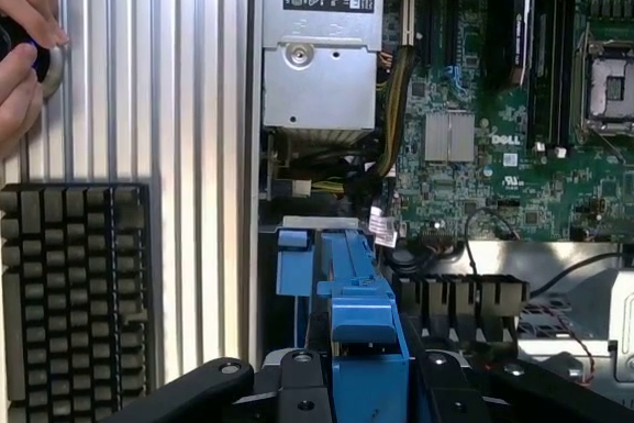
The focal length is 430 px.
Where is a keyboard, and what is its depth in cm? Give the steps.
Position in the image: (76, 310)
Opposite edges: (5, 318), (147, 312)
Size in the image = √((147 - 5)² + (318 - 312)²) = 142 px
Real size ≈ 12.0 cm
Depth = focal length × real size / size in the image = 430 × 12.0 / 142 = 36.3 cm
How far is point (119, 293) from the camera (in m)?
0.378
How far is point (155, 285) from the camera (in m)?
0.411
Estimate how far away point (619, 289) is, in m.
0.322
